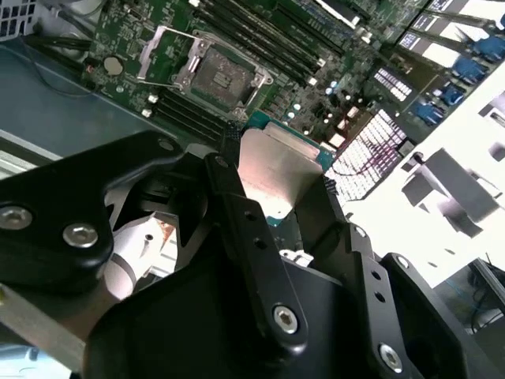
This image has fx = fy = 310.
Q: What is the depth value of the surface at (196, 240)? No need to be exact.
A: 10cm
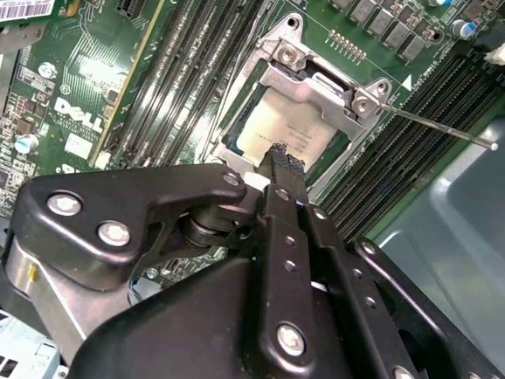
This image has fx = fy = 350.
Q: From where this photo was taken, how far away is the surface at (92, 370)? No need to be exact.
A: 5cm
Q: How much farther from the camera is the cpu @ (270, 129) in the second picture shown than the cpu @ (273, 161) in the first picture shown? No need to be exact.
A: 4cm
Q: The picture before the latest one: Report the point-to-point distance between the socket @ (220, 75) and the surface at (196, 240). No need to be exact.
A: 30cm
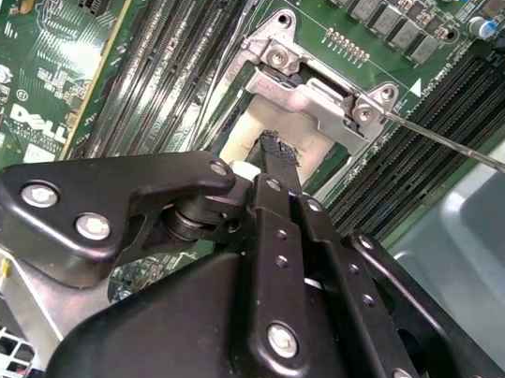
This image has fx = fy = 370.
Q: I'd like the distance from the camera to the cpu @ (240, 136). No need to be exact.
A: 17cm
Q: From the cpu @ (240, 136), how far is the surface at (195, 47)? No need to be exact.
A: 4cm
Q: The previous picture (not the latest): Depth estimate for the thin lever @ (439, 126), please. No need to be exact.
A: 14cm
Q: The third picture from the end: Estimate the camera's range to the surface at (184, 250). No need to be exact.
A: 10cm
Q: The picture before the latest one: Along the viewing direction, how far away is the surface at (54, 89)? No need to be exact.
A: 18cm
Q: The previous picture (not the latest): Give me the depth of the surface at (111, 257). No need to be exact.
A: 6cm
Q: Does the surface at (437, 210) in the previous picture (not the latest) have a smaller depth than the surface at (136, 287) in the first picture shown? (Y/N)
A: Y
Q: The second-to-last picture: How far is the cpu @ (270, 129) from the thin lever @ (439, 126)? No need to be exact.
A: 8cm
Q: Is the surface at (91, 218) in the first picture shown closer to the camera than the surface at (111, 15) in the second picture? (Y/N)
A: Y
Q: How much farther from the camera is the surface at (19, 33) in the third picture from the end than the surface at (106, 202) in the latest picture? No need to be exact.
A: 25cm
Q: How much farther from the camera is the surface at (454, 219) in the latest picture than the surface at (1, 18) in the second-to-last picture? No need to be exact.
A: 8cm
